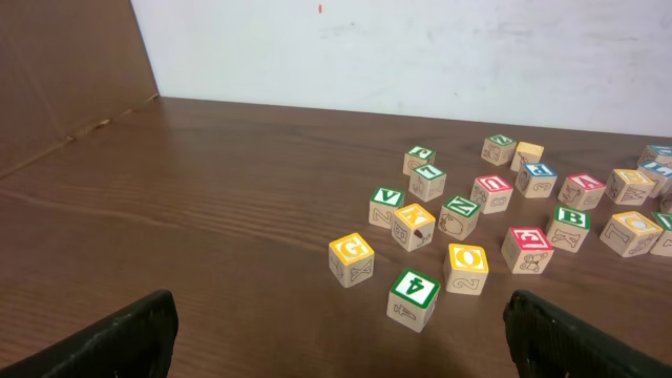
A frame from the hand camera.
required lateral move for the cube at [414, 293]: right
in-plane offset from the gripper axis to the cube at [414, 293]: 6 cm right, 11 cm down
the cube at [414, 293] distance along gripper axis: 13 cm
